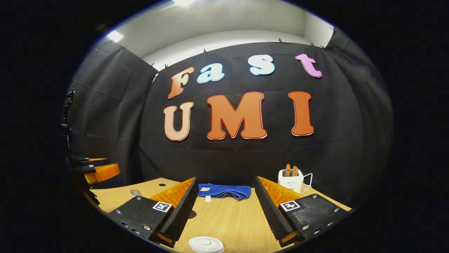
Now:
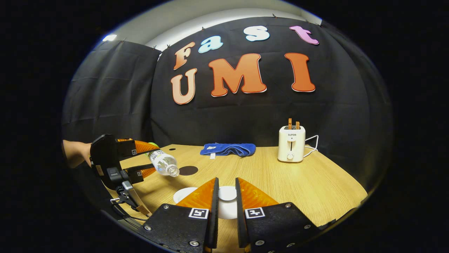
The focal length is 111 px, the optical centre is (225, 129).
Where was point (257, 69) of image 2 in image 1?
[259, 112]
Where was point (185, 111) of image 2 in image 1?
[177, 148]
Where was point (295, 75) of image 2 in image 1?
[296, 117]
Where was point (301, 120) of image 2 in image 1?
[298, 162]
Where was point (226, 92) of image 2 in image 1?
[224, 136]
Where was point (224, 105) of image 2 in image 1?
[220, 149]
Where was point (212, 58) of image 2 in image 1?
[211, 91]
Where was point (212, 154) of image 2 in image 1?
[207, 196]
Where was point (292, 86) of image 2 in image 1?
[292, 131]
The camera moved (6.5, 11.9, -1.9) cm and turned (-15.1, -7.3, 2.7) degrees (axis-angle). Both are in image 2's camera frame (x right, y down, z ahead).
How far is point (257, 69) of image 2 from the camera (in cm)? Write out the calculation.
In image 1: (259, 112)
Lens distortion: too large to triangulate
Estimated depth ≈ 53.9 cm
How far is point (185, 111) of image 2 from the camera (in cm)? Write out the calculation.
In image 1: (177, 148)
Lens distortion: too large to triangulate
Estimated depth ≈ 80.1 cm
